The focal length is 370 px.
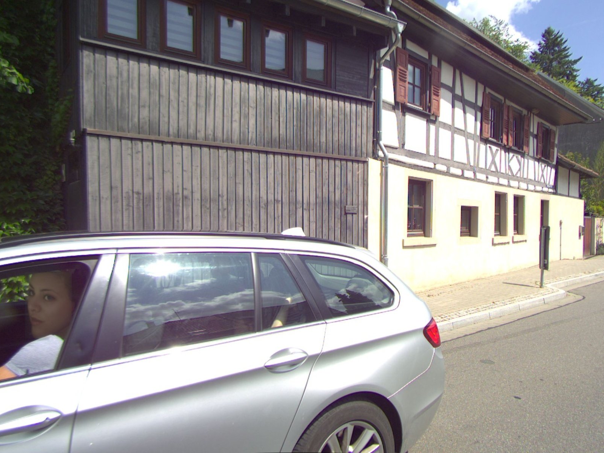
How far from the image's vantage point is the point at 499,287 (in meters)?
8.18

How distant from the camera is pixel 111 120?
15.7ft

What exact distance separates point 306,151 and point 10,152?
442 centimetres

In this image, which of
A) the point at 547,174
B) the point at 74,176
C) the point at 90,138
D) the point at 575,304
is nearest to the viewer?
the point at 90,138

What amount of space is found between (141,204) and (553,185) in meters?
15.9

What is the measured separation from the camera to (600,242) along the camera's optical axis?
63.5 feet

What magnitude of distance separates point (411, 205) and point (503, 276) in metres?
3.57

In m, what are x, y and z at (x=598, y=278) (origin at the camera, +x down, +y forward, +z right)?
(1.41, 10.42, 8.35)

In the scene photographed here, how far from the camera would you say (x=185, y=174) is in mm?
5154

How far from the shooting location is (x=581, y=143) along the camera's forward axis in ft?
71.9

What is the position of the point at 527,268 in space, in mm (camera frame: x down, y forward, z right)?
(1237, 11328, 6904)

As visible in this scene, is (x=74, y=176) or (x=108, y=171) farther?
(x=74, y=176)

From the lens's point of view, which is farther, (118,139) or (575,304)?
(575,304)

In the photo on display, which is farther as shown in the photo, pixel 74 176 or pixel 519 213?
pixel 519 213

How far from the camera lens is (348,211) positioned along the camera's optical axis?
657 centimetres

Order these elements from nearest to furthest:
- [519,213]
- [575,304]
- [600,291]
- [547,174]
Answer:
[575,304]
[600,291]
[519,213]
[547,174]

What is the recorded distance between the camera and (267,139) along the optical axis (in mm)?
5838

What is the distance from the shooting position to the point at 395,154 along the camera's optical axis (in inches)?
295

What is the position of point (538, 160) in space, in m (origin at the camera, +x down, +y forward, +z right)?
(-2.33, 13.66, 8.71)

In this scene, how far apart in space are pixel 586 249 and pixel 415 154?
17.0 meters

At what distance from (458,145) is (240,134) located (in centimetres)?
611

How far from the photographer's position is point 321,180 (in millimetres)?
6227

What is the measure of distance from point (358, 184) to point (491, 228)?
6215mm
